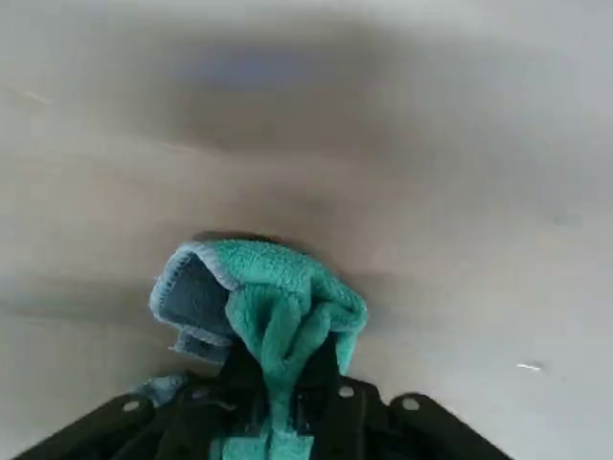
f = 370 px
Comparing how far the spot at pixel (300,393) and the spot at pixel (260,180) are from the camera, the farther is the spot at pixel (260,180).
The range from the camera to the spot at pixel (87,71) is 11.2 cm.
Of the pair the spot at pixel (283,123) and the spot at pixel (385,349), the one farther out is the spot at pixel (385,349).
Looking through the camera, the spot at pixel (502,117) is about 12.4 cm away.
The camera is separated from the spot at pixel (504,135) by 12.7 cm.
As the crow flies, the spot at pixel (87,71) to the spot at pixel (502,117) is 13.3 cm.
